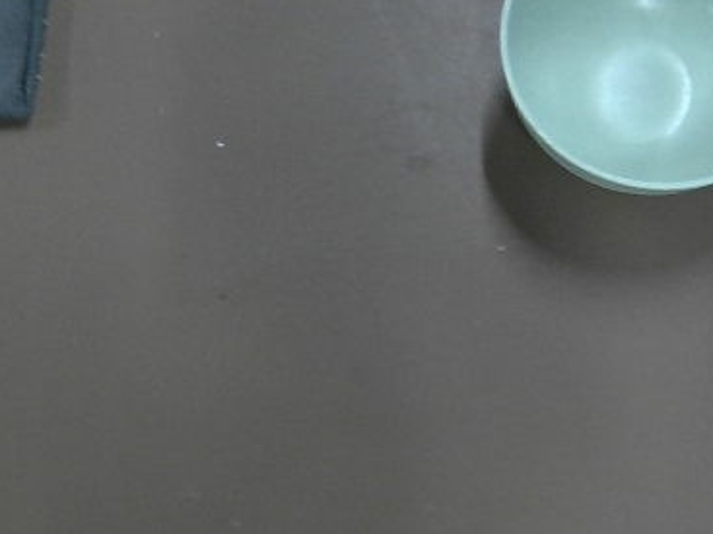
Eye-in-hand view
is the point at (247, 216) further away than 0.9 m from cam no
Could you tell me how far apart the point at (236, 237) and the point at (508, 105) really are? 0.145 m
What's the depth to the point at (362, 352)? 0.414 m
